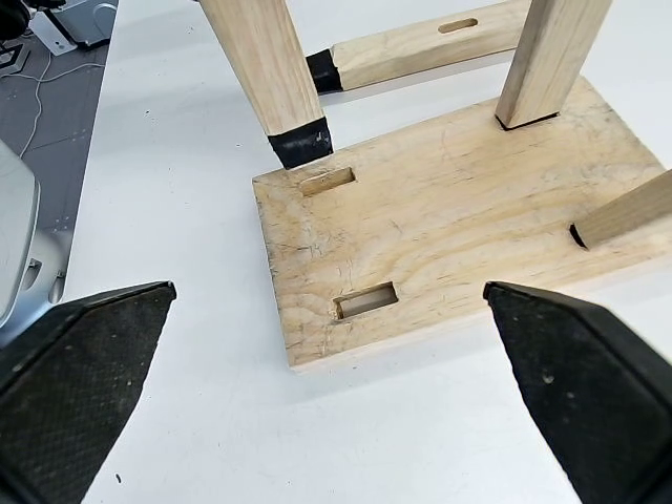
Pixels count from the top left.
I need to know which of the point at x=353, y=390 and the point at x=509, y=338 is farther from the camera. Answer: The point at x=353, y=390
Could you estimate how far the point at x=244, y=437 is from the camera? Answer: 18.4 cm
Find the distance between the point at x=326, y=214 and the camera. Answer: 20.4 cm
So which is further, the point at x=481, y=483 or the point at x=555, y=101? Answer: The point at x=555, y=101
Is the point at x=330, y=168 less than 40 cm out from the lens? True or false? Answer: True
